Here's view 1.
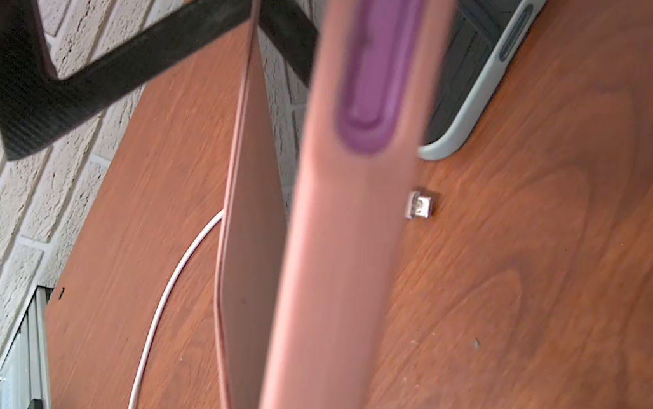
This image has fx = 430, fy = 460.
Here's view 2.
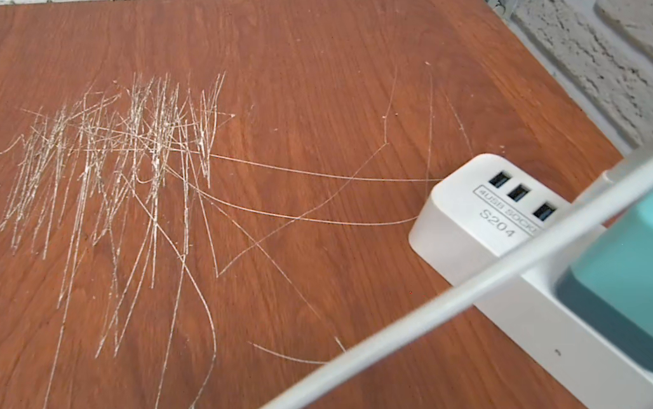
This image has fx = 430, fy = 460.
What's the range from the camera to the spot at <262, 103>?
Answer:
28.8 centimeters, roughly.
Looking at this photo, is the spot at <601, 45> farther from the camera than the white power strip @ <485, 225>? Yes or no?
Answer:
yes
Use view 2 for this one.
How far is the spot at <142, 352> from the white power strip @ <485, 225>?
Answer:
15.9 centimeters or so.
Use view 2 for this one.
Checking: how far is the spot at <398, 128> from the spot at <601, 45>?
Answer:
About 21.1 centimeters apart.
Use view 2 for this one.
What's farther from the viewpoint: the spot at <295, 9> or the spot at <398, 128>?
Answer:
That's the spot at <295, 9>.
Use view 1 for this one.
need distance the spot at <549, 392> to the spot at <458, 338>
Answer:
I get 3.1 centimeters.
